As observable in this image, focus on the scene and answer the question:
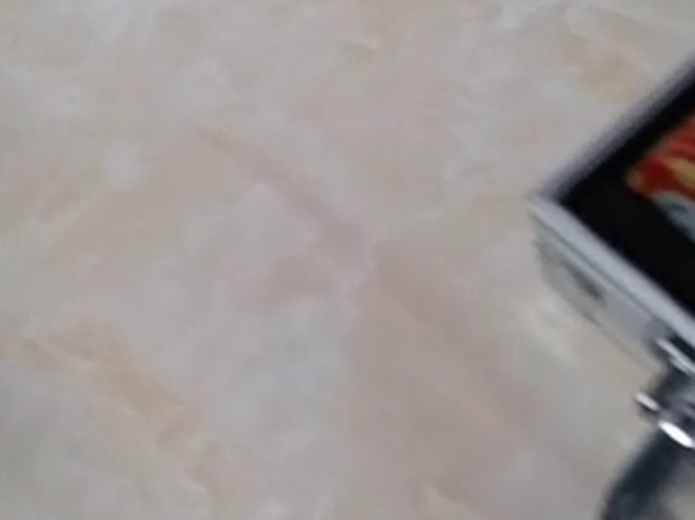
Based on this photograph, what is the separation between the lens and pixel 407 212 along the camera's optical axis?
28.2 centimetres

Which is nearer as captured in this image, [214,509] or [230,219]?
[214,509]

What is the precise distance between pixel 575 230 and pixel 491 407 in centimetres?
4.5

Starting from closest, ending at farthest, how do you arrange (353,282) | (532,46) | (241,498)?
(241,498)
(353,282)
(532,46)

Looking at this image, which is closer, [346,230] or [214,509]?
[214,509]

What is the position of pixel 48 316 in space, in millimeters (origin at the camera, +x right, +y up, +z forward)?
(-77, -14, 294)

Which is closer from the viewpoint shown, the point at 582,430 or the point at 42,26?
the point at 582,430

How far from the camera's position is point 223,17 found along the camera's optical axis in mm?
336

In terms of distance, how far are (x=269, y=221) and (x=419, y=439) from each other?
2.89 inches

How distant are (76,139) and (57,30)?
0.05 m

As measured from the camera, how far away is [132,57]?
33.8 cm

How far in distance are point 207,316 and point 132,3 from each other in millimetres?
120

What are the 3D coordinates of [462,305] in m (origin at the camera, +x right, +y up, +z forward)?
(0.026, -0.010, 0.264)

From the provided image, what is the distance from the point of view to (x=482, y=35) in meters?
0.31

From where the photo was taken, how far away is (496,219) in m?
0.28

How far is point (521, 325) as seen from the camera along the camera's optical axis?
25.8 cm

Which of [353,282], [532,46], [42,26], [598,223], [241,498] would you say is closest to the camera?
[598,223]

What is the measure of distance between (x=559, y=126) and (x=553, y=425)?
0.263 ft

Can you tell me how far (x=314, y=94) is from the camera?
310 millimetres

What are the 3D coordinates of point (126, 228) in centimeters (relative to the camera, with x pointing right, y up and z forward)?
(-5.8, 0.9, 30.3)

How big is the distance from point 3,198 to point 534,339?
6.23 inches

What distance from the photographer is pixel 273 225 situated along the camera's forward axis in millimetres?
290

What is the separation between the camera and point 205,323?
11.04 inches
